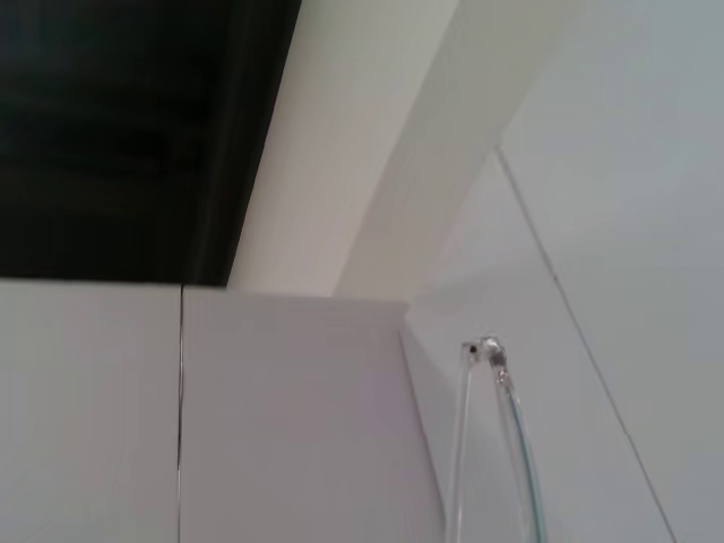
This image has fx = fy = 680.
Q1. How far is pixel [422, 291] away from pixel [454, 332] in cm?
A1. They're about 12.8 cm apart.

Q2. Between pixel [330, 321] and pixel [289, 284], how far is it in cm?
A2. It's about 135.9 cm.

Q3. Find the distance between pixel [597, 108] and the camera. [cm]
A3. That's 68.3 cm.

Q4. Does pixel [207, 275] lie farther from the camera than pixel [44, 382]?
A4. Yep.

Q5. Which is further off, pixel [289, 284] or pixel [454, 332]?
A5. My answer is pixel [289, 284].

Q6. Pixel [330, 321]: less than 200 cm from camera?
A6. Yep.

